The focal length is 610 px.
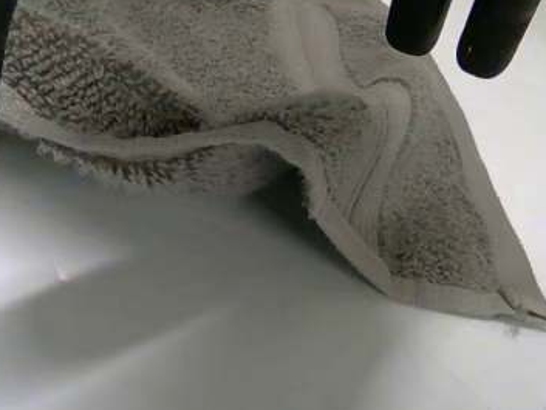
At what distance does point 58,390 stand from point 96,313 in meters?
0.023

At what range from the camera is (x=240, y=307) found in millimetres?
167

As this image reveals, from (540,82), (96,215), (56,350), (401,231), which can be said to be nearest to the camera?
(56,350)

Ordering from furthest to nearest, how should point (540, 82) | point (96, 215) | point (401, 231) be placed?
point (540, 82), point (401, 231), point (96, 215)

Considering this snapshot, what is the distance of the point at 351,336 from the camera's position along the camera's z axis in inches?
6.87

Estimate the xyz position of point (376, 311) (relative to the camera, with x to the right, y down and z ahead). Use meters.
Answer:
(0.031, 0.032, 0.186)

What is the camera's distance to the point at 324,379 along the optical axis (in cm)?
15.9

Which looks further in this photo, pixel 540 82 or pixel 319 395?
pixel 540 82

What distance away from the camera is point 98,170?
0.174 m

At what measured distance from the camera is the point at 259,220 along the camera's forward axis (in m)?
0.194

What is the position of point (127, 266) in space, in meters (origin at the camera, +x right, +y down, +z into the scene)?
(-0.039, 0.016, 0.162)

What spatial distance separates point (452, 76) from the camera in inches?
14.33

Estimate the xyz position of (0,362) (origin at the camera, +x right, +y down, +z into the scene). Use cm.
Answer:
(-5.9, 3.4, 13.0)

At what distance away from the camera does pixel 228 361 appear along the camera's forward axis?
0.152 metres

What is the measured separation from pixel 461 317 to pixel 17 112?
0.489 ft

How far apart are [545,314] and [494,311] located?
0.86 inches

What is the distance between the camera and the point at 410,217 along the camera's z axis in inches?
8.29

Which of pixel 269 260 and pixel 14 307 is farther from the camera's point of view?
pixel 269 260

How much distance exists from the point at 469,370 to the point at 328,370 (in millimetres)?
48

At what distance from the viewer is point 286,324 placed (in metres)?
0.169

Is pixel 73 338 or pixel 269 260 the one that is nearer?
pixel 73 338

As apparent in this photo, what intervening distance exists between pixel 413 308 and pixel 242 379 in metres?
0.068

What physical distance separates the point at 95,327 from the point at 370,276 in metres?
0.086
